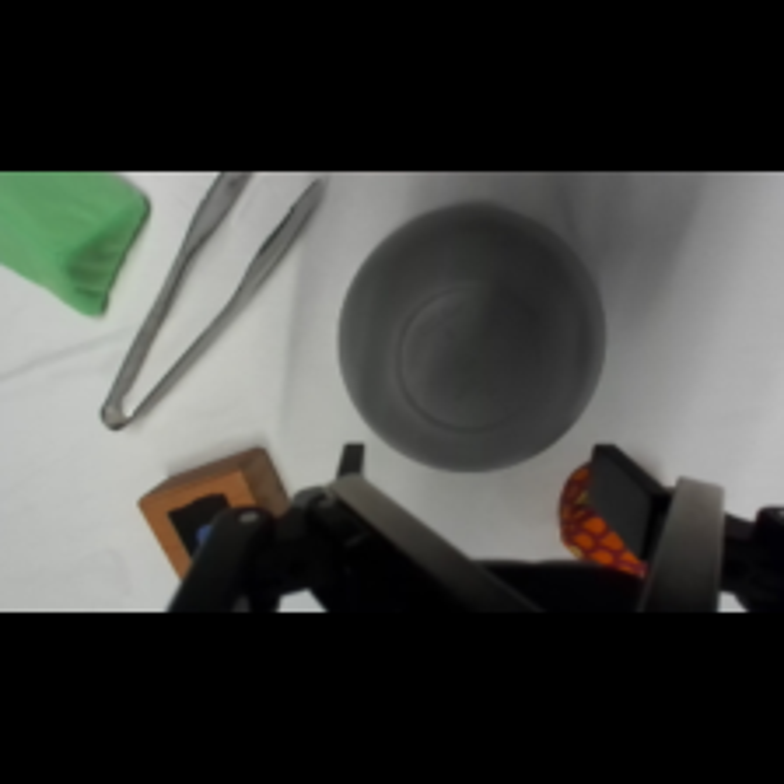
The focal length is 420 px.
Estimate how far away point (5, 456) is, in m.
0.348
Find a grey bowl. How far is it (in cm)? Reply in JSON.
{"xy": [470, 334], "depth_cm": 22.7}
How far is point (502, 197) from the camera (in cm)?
26.0
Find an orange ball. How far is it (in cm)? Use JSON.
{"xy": [586, 526], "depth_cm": 26.5}
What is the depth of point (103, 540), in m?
0.356
